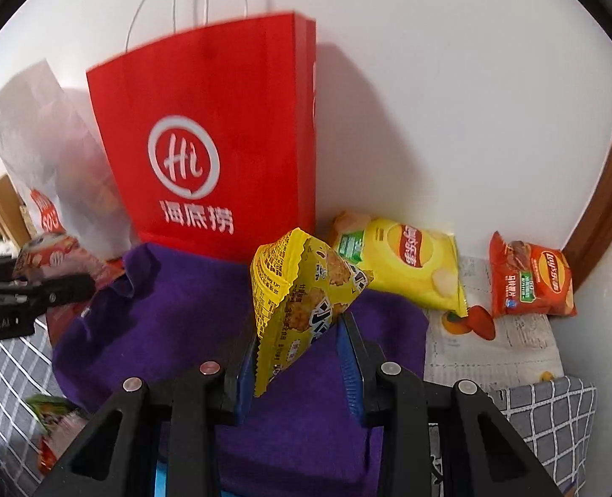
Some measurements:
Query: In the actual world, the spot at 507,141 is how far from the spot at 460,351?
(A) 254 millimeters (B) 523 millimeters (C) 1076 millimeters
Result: (A)
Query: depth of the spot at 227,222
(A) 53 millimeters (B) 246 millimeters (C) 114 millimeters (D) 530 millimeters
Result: (B)
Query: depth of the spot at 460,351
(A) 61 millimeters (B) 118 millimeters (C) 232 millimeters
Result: (C)
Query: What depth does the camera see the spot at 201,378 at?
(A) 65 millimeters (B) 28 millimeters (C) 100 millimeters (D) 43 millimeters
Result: (A)
